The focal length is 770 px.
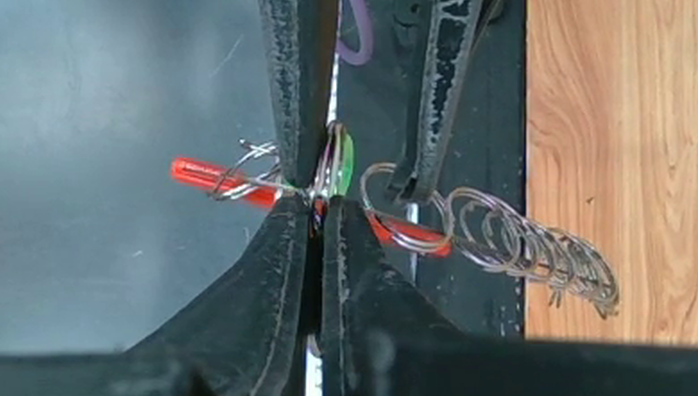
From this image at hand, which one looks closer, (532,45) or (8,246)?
(532,45)

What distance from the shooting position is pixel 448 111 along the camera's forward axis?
0.12 metres

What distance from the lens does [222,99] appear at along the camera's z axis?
52.2 cm

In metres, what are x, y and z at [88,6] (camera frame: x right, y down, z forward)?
(-0.197, -0.145, 0.561)

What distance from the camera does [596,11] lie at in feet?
1.51

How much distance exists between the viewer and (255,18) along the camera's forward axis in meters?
0.52

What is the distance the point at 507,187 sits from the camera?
18.29 inches

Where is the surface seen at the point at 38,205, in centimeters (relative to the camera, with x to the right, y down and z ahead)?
(-23.0, 0.5, 55.9)

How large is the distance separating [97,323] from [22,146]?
0.486 ft

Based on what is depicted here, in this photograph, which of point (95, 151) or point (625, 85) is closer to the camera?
point (625, 85)

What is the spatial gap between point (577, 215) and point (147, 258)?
0.927 feet

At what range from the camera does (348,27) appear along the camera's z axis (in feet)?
1.62

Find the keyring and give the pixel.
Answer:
[337, 169]

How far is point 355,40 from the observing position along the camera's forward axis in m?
0.49

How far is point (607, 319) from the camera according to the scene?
17.28 inches

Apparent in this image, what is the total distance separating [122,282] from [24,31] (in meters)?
0.21

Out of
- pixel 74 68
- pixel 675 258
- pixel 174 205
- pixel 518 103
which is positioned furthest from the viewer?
pixel 74 68
